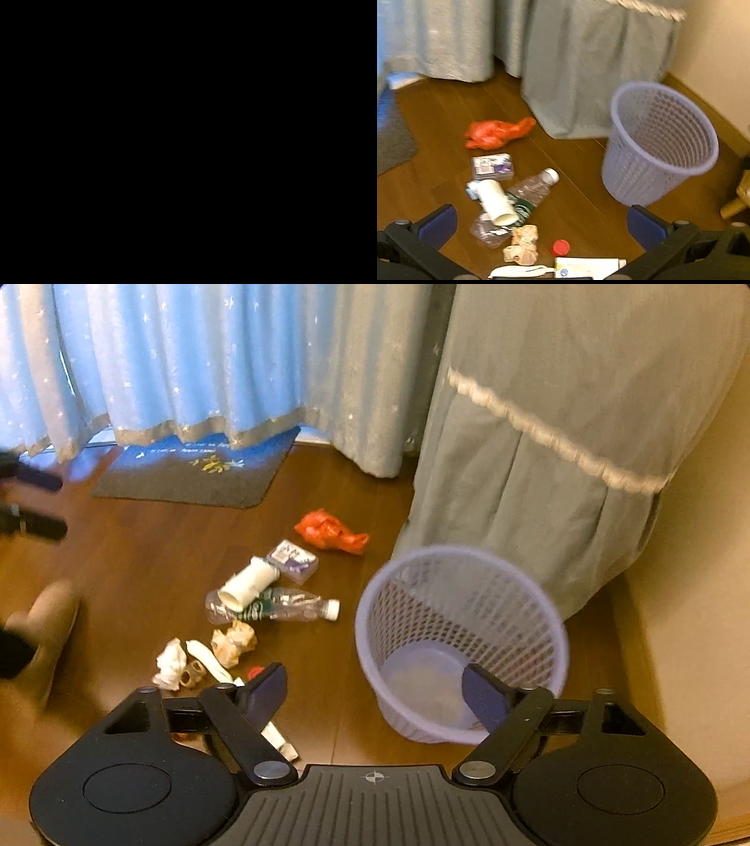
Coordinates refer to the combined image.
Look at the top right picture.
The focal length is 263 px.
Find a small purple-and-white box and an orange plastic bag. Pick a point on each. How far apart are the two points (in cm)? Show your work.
Small purple-and-white box: pixel (494, 165), depth ~ 58.4 cm
Orange plastic bag: pixel (497, 134), depth ~ 61.0 cm
Offset across the image ~ 7.1 cm
Depth offset = 61.0 - 58.4 = 2.6 cm
Straight-line distance = sqrt(offset across the image**2 + depth offset**2) = sqrt(7.1**2 + 2.6**2) = 7.6 cm
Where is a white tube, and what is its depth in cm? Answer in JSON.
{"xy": [585, 267], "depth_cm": 45.7}
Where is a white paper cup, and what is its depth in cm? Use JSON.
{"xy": [497, 200], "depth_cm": 48.1}
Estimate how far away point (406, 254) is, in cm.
6.8
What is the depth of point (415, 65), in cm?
68.3
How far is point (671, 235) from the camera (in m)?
0.082
